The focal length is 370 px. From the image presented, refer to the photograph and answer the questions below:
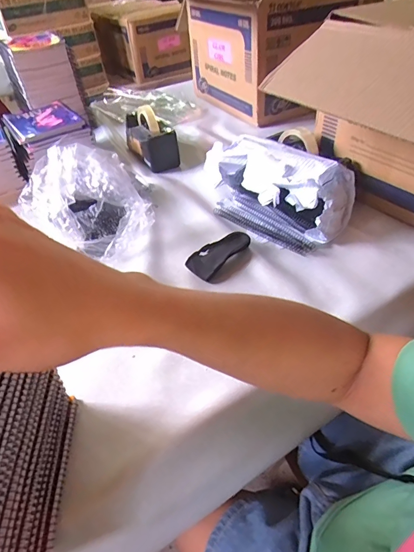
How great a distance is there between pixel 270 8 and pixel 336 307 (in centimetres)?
78.3

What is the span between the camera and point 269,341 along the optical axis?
230 millimetres

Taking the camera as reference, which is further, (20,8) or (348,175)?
(20,8)

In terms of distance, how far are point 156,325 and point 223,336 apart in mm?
45

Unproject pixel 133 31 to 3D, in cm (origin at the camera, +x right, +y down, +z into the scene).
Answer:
(-33.7, -111.6, 166.9)

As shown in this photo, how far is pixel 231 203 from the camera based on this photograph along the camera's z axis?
76.5 cm

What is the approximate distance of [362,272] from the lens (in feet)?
1.863

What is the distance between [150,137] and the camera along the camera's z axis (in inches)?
33.24

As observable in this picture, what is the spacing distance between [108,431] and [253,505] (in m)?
0.228

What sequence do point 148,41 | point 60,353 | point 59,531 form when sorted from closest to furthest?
point 60,353, point 59,531, point 148,41

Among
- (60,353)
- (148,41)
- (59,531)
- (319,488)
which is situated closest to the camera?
(60,353)

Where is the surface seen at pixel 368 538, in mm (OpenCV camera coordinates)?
(162, 263, 367)

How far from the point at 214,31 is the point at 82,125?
1.594 ft

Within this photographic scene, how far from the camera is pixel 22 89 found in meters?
0.995

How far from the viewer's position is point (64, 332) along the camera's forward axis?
156 millimetres

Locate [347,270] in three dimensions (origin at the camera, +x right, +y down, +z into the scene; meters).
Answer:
(0.221, -0.008, 0.578)

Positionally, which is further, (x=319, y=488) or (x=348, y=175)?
(x=348, y=175)

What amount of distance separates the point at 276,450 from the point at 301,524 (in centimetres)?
8.8

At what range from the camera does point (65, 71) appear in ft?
3.370

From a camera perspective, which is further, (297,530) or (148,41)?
(148,41)

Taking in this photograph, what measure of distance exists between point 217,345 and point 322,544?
0.343m

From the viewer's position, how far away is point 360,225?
0.688 m

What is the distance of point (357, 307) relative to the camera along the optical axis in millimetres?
539
